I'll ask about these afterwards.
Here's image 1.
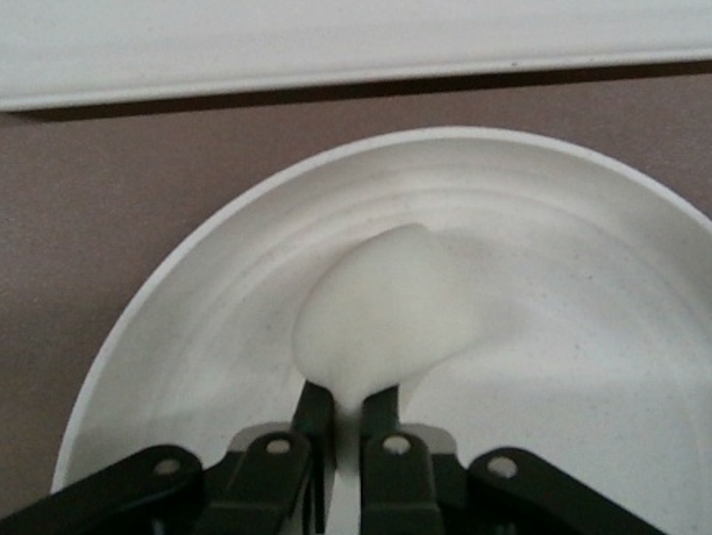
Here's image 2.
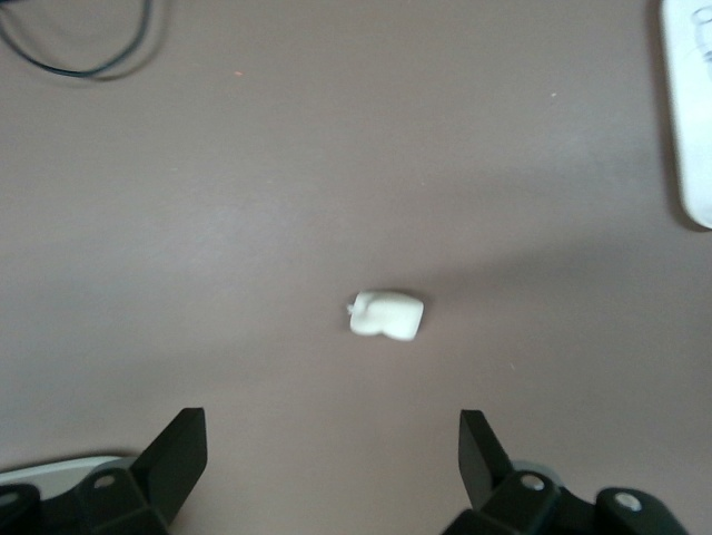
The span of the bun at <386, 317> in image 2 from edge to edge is 40 mm.
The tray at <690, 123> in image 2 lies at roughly 364 mm from the camera.
